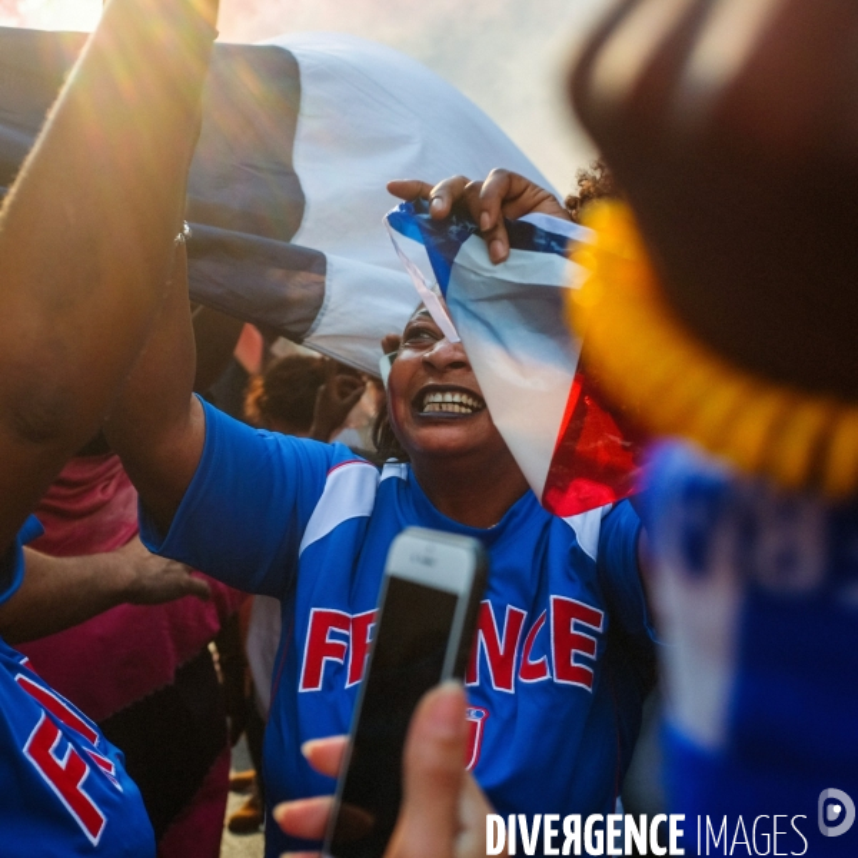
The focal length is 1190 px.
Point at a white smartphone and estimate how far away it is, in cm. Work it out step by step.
Location: (403, 677)
Edge pixels: (346, 857), (449, 534)
Span in pixels = sqrt((449 - 346)^2 + (857 - 534)^2) = 339 px
Real span ≈ 11.3 cm
Distance from the camera = focal length * real span / span in pixels = 1190 * 11.3 / 339 = 39.7 cm
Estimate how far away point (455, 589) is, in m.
0.399
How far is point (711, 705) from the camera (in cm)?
36.1
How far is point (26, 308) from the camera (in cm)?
41.1
